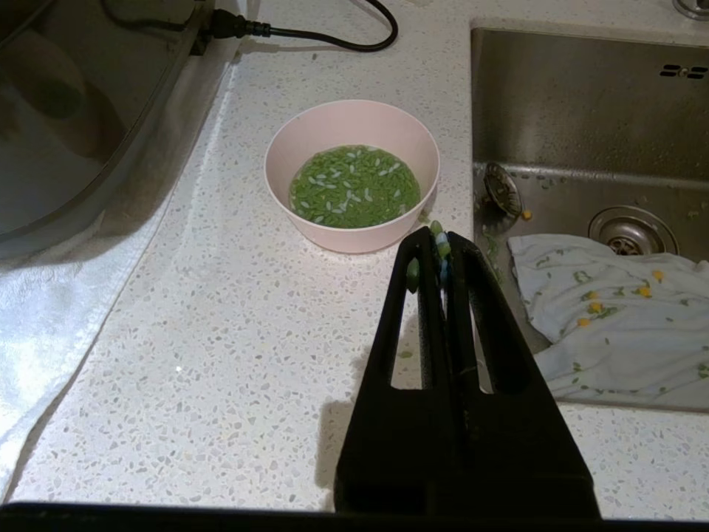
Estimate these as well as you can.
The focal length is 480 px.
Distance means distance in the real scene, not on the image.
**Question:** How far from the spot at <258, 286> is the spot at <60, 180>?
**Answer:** Approximately 12.8 cm.

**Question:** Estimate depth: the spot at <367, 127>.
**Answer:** Approximately 37.5 cm.

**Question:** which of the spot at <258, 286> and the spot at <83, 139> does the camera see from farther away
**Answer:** The spot at <258, 286>.

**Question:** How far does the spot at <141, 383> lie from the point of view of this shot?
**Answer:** Approximately 30.6 cm.

